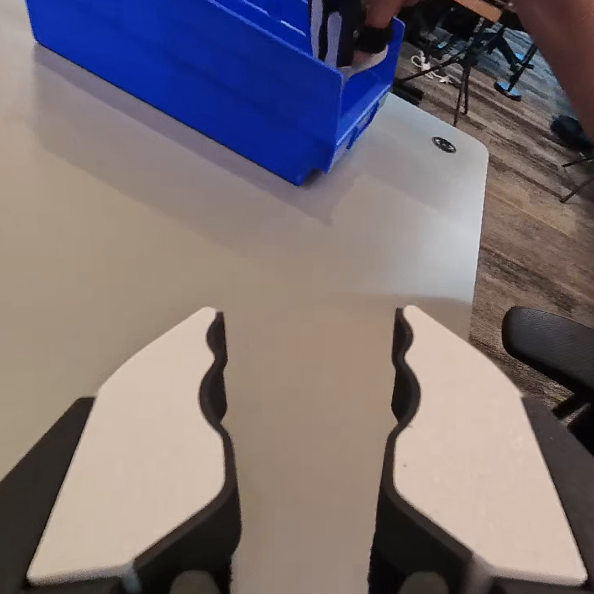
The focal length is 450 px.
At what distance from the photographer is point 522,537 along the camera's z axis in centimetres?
6.0

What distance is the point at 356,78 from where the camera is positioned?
0.509 metres

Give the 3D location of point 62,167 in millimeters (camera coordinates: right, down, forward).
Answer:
(-160, -87, 325)

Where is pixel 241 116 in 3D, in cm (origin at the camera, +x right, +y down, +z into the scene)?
(-4.3, -14.4, 38.2)

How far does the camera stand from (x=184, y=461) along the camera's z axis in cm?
7.5

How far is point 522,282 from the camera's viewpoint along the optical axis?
72.52 inches

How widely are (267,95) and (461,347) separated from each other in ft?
1.012

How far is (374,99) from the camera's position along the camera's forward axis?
46.1 cm

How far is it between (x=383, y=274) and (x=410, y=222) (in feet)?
0.305

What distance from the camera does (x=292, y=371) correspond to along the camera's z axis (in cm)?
26.7

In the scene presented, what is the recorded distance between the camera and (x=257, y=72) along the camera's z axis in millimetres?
350

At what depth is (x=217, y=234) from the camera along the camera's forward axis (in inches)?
12.97

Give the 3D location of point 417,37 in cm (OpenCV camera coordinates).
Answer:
(91.9, -191.9, 353.4)

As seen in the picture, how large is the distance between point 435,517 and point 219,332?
0.245ft

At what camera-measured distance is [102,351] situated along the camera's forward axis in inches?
9.35

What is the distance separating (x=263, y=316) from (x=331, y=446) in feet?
0.313
